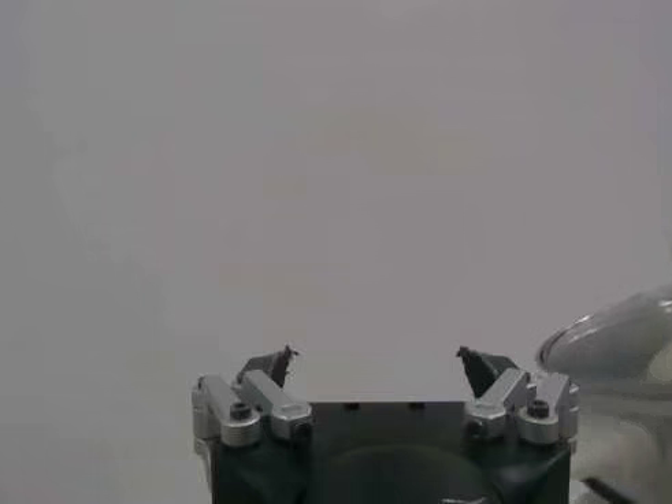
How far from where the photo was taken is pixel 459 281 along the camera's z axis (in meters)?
0.578

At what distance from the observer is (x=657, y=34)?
0.615 metres

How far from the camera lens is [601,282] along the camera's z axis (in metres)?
0.584

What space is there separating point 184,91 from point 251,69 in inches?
3.57

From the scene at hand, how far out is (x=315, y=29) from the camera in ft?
1.957

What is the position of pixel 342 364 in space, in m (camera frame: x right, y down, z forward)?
(0.009, 0.142, 0.568)

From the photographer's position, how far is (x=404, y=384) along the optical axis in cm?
56.8

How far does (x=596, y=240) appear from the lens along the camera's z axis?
588 millimetres

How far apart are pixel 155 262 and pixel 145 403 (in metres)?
0.174

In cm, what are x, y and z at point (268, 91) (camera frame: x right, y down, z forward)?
(-8.6, -20.9, 58.8)

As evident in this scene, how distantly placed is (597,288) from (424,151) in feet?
0.961

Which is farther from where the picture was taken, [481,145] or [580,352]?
[481,145]

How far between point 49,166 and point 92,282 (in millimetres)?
157

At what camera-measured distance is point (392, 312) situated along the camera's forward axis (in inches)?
22.59

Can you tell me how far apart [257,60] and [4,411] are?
0.536 m

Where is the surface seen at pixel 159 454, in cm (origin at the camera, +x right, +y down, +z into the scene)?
(-21.7, 24.8, 55.8)

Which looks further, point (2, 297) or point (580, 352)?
point (2, 297)

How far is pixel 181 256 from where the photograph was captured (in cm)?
57.3

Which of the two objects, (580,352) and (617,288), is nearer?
(580,352)

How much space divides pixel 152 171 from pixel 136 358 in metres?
0.234

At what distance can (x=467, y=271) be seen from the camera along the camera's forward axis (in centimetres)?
57.9
